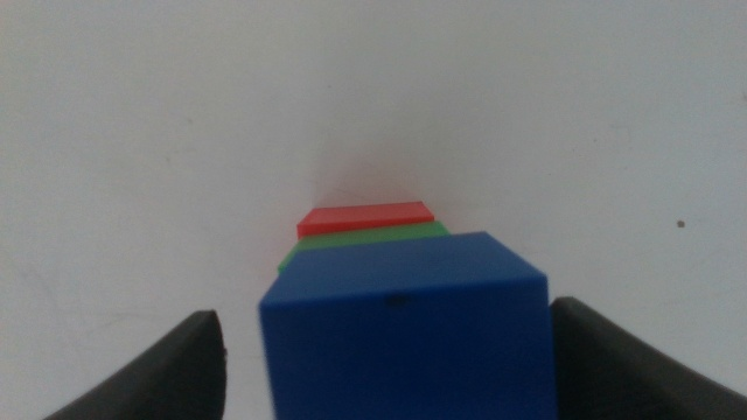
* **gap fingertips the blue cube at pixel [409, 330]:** 1.4 cm
